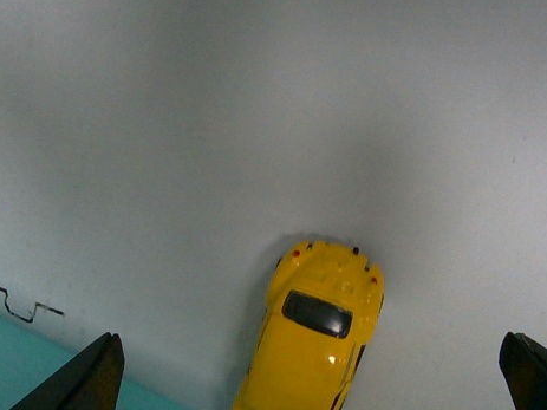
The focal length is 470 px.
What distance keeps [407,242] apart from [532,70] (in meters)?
0.074

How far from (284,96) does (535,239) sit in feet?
0.358

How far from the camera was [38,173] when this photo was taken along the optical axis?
0.759 feet

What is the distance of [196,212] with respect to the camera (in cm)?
21.2

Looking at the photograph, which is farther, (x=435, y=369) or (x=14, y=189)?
(x=14, y=189)

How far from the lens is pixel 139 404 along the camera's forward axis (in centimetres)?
22.2

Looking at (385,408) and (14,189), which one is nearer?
(385,408)

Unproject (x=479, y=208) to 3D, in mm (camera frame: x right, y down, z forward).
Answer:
(76, 1, 177)

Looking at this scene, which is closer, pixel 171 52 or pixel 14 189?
pixel 171 52

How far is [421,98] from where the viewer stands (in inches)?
6.95

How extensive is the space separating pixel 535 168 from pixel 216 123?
124 millimetres

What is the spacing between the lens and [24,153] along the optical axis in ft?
0.759

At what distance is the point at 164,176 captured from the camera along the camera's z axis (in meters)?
0.213

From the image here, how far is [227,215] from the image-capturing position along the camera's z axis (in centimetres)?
20.8

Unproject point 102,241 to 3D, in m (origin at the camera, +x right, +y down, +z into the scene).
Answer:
(-0.084, 0.018, 0.229)

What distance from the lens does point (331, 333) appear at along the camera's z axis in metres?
0.165

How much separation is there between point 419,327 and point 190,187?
11.5 cm
